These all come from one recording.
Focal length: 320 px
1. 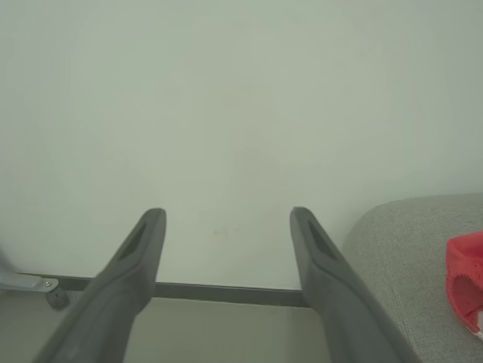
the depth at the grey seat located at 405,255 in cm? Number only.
35.9

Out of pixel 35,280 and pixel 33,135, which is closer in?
pixel 33,135

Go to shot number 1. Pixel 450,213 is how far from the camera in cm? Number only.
40.0

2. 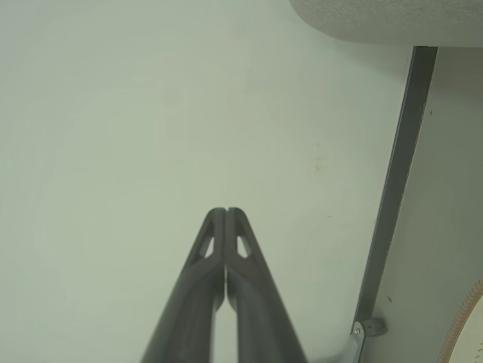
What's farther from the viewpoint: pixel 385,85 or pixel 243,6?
pixel 385,85

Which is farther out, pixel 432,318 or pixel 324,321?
pixel 324,321

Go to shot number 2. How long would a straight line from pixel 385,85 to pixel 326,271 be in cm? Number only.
44.7

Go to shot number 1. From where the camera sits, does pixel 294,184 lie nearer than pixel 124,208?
Yes

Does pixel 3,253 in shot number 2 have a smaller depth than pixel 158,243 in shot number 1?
No

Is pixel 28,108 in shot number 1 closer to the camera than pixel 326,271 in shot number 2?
Yes

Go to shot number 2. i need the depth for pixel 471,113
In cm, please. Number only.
53.8

